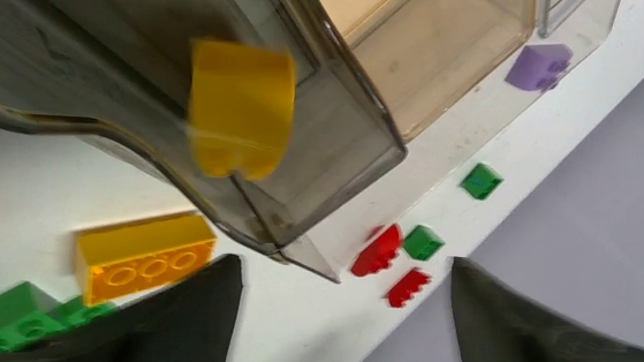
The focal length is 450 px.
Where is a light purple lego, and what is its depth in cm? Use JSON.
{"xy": [542, 66], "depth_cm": 35.4}
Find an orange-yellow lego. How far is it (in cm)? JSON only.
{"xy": [129, 257], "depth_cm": 21.7}
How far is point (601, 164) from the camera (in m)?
0.704
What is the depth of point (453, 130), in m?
0.381
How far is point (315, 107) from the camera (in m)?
0.221
